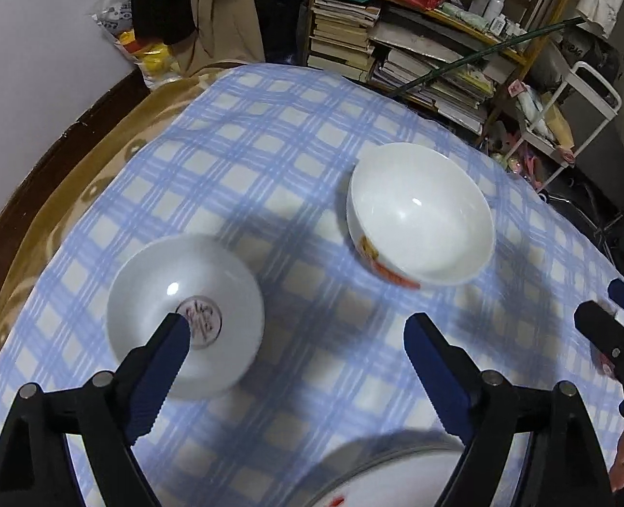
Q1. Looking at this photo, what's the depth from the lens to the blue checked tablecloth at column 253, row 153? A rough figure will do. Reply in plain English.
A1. Maybe 29 cm.

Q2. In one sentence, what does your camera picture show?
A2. It shows white bowls on a blue and white checked cloth, with my gripper fingers in the foreground and cluttered shelves in the background.

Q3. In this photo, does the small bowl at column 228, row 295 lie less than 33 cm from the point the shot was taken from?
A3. yes

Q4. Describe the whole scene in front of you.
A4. Two white bowls sit on a blue and white checked cloth, with part of another white dish visible at the bottom edge between my dark gripper fingers. The bowl on the left has a reddish mark printed inside it, and the other has an orange and red design on its outside. Behind the cloth are shelves stacked with papers and books, a white rack and other clutter.

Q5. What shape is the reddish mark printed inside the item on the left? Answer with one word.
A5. Round

